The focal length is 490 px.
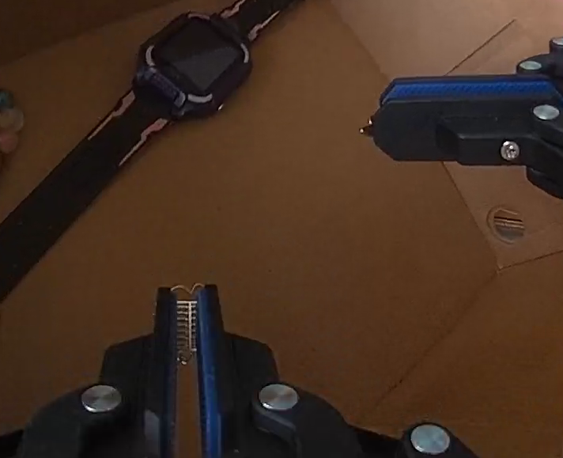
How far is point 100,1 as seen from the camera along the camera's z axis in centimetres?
17.2

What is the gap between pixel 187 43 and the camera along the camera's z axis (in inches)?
7.53

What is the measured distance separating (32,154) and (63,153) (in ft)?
0.04

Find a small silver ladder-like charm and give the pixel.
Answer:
(184,328)

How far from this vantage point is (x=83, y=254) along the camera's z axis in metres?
0.16

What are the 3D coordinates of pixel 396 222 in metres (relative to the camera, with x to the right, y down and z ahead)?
(0.056, -0.002, 0.232)

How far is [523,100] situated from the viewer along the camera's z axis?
0.11 metres

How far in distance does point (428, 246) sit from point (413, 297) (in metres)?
0.03

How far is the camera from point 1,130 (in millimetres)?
159

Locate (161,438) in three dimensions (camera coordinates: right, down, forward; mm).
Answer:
(-18, 35, 73)

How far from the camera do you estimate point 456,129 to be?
11.6 cm

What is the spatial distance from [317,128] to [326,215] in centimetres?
4.2

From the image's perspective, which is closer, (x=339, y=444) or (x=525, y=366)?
(x=339, y=444)

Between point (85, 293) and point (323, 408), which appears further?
point (85, 293)

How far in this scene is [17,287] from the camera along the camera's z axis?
0.15 meters

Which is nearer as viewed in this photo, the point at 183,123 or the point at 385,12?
the point at 183,123

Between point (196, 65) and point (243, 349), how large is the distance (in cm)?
13.3

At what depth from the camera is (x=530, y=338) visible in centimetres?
18.4

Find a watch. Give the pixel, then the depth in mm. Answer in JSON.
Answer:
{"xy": [194, 62], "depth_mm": 190}
